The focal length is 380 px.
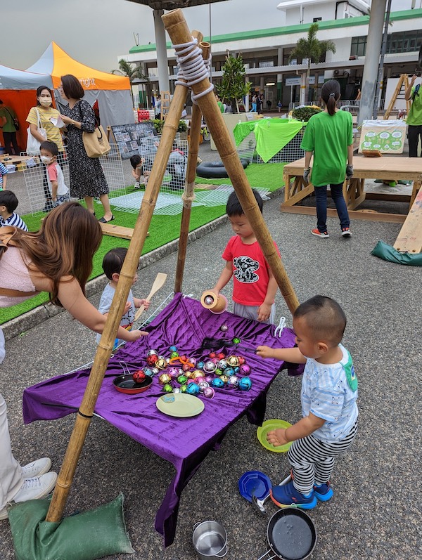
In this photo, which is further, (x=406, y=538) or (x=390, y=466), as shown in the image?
(x=390, y=466)

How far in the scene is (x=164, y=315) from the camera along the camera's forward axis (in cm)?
305

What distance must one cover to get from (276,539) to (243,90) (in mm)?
15945

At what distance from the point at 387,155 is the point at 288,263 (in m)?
6.95

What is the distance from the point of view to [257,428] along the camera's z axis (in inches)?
94.8

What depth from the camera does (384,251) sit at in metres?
4.82

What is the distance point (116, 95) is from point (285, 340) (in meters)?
15.0

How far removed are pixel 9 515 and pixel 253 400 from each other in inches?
51.7

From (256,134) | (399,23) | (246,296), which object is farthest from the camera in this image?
(399,23)

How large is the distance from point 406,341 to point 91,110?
16.6 ft

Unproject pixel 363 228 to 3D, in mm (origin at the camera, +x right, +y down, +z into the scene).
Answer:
(2401, -810, 5953)

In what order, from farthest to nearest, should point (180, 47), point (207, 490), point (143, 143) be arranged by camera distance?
point (143, 143) > point (207, 490) > point (180, 47)

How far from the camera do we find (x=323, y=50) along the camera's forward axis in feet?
116

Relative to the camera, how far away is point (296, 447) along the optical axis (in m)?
1.80

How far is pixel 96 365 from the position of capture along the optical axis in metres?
1.61

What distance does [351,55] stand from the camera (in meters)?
35.9

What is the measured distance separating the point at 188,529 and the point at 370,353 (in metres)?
1.97

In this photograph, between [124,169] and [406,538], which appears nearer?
[406,538]

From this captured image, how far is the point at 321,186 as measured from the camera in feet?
17.6

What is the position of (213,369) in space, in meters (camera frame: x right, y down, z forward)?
(0.02, 0.58, 2.44)

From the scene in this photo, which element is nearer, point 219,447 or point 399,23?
point 219,447

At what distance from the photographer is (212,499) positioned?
1957mm

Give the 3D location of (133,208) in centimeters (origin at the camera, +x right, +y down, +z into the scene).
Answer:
(-140, -130, 685)
